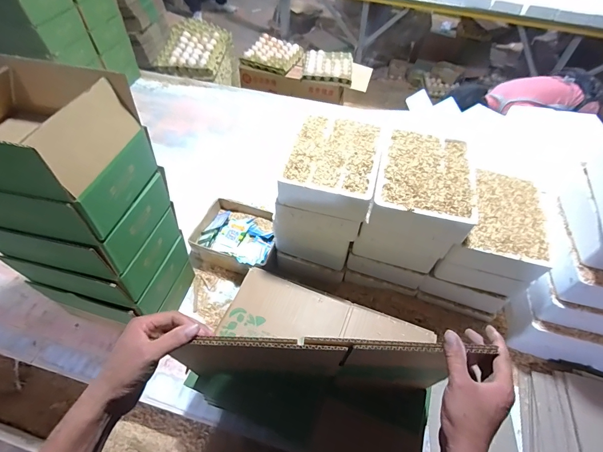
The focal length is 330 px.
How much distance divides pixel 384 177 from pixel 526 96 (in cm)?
122.6

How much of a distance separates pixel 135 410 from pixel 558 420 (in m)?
0.924

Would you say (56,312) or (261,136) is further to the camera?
(261,136)

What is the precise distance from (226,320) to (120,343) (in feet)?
1.062

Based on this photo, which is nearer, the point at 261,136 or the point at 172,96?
the point at 261,136

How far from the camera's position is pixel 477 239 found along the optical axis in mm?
638

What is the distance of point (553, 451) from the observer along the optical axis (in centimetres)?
65.6

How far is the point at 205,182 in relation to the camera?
3.561 ft

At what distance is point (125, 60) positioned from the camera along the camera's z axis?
1.344m

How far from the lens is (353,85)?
1.784 metres

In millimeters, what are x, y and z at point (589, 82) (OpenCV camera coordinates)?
(1256, -626, 1436)

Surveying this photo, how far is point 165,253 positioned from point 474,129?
3.229ft

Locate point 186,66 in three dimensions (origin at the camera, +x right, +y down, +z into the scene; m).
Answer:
(-0.537, -0.745, 1.538)

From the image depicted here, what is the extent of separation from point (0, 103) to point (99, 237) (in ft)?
0.964

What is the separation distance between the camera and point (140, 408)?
0.767 m

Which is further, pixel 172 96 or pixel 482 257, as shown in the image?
pixel 172 96

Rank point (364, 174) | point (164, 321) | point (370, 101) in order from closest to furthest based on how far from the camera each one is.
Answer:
point (164, 321) → point (364, 174) → point (370, 101)

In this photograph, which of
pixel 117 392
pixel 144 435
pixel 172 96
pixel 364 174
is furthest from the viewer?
pixel 172 96

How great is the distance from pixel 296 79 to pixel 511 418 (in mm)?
1687

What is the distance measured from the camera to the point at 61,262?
0.607 meters

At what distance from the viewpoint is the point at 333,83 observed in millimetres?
1760

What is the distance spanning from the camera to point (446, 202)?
0.601m

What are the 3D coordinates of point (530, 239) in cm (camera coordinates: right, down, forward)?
(44.9, 2.6, 64.7)
